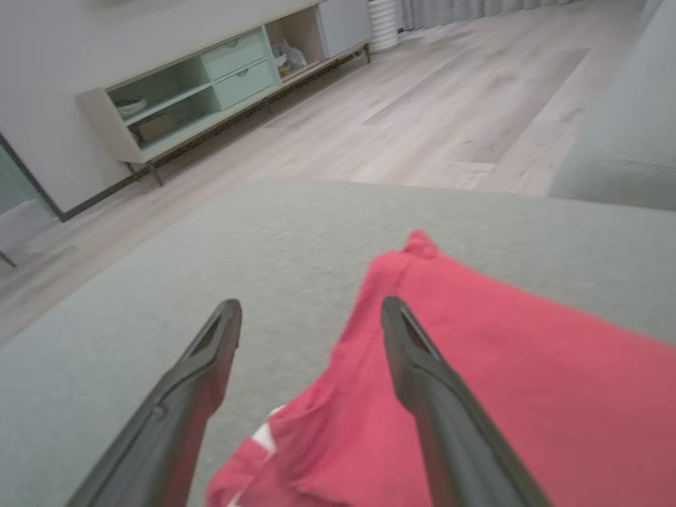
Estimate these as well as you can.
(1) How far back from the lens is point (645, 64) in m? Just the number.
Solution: 0.53
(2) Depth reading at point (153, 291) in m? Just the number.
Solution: 0.30
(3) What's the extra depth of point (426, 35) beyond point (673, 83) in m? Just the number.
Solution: 2.54
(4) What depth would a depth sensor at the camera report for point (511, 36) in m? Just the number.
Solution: 2.24
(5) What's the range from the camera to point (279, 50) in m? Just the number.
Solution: 2.33
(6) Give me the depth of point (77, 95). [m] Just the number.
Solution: 1.63
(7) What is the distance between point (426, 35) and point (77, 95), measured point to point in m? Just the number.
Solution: 2.57
